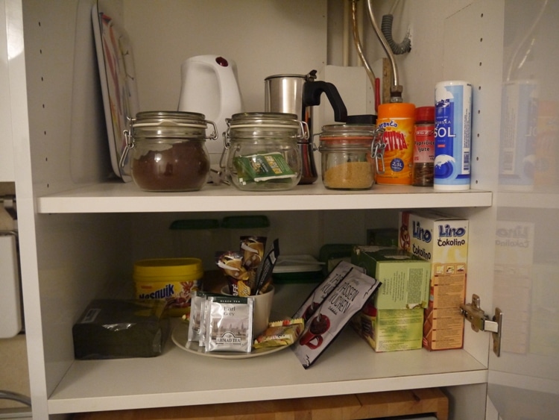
the white electric kettle at pixel (211, 94)–the spot at (30, 107) distance:
37.2 cm
depth reading for the blue sol salt container at pixel (452, 135):
81.4 cm
depth reading for the spot at (144, 343):
83.8 cm
